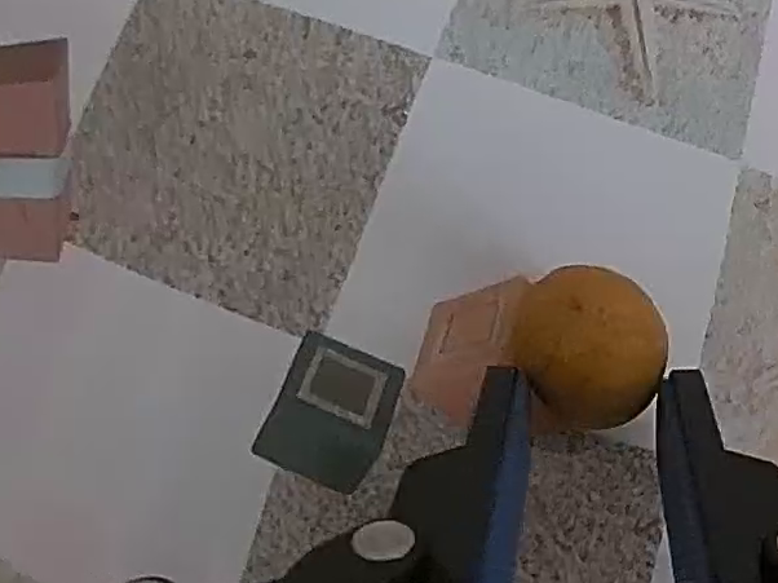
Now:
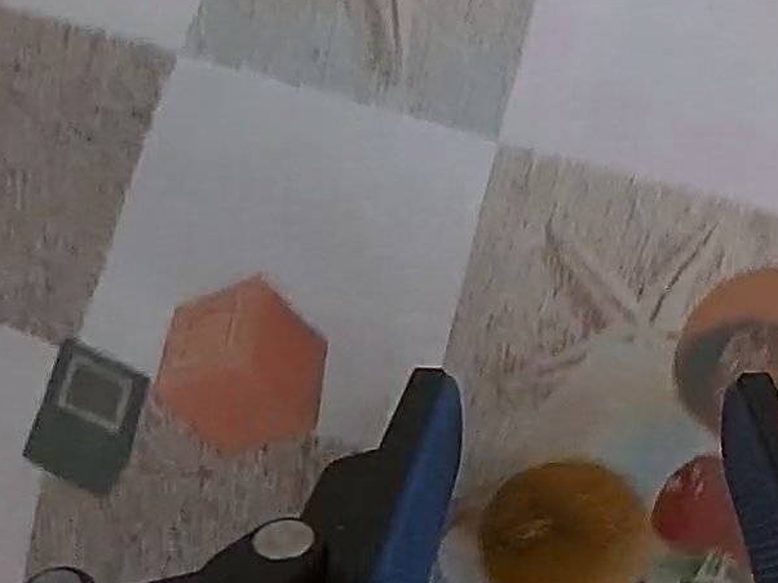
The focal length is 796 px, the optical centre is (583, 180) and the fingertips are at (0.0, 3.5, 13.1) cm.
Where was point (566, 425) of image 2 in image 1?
out of view
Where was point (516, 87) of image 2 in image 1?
[751, 116]
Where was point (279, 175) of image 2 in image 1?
[540, 180]
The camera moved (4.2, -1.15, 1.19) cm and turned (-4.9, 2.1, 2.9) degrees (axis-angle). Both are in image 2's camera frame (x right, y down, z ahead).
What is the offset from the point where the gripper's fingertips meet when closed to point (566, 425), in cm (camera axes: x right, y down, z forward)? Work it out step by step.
Match in image 1: out of view, so can't triangulate
Estimated depth: about 13.4 cm
Right of the camera: about -0.3 cm
Down from the camera: about 4.3 cm
From the fingertips = (right, down, depth) - fingertips = (-0.3, 4.3, 13.4) - (0.0, 3.5, 13.1) = (-0.3, 0.8, 0.3) cm
Between the fingers? yes
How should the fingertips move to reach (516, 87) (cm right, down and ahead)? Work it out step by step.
Match in image 1: (751, 116)
Lens distortion: small
Corrected for the turn = (751, 116) rotated by (4.9, -2.1, -2.9) degrees = (717, 40)
Shift in x = 717 - 516 = 201 px
Pixels from centre = 717 - 583 = 134 px
Depth = (focal length * move right - pixels from centre * move ahead) / shift = (796 * 4.2 - 134 * 1.19) / 201 = (3343.2 - 159.46) / 201 = 3183.74 / 201 = 15.8 cm
Right of the camera = (x - centre x) * depth / focal length = (516 - 583) * 15.8 / 796 = -1.3 cm
Down from the camera = (y - centre y) * depth / focal length = (87 - 180) * 15.8 / 796 = -1.8 cm
From the fingertips = (right, down, depth) - fingertips = (-1.3, -1.8, 15.8) - (0.0, 3.5, 13.1) = (-1.3, -5.3, 2.7) cm
Between the fingers? no
